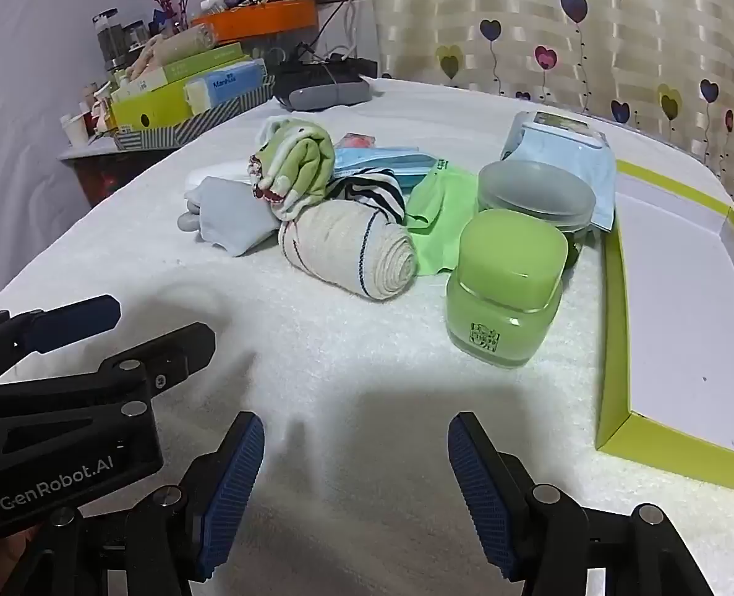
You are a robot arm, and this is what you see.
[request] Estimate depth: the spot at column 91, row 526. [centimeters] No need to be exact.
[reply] 6 cm
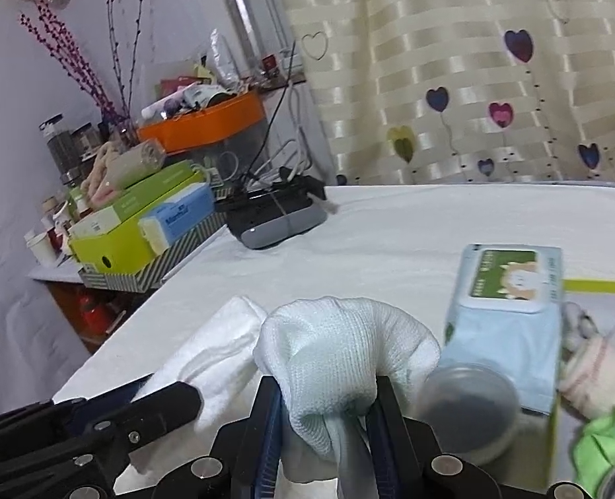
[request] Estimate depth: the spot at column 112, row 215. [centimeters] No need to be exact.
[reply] 65 cm
